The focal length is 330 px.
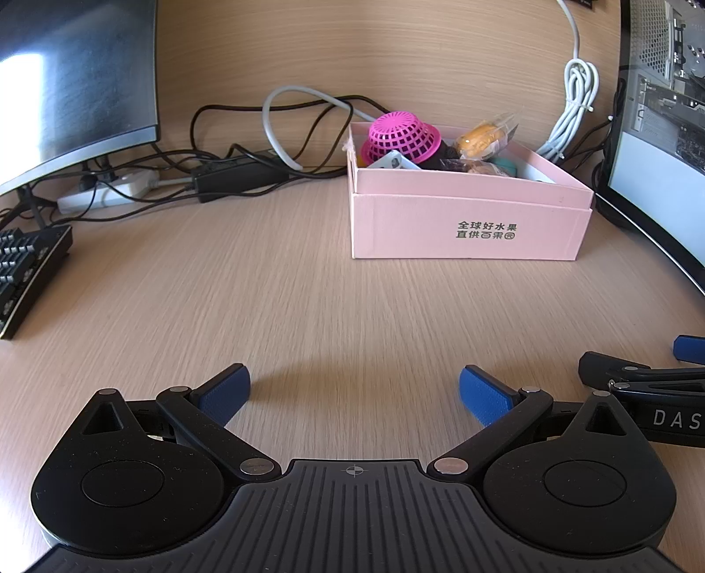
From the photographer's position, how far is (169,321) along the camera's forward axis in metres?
0.191

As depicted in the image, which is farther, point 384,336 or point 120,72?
point 120,72

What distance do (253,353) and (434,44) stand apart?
392 mm

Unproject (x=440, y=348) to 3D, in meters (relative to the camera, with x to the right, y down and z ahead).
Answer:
(0.049, 0.028, 0.173)

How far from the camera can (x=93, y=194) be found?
0.349m

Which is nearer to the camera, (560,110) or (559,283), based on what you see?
(559,283)

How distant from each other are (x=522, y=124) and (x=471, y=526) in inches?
18.32

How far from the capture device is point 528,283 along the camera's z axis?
8.46 inches

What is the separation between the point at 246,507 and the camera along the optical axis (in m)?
0.049

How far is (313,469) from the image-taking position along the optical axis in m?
0.061

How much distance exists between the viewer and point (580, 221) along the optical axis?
210mm

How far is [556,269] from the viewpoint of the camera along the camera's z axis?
0.230 m

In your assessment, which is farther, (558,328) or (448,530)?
(558,328)

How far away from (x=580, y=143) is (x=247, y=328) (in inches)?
18.62

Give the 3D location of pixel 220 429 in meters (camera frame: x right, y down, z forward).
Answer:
(-0.032, 0.033, 0.075)

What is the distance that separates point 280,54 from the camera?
12.59 inches

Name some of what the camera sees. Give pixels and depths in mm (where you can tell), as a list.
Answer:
- black keyboard [27,273]
- pink cardboard box [467,221]: 216 mm
- magenta plastic mesh basket [401,139]

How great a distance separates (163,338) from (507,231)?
0.241 metres
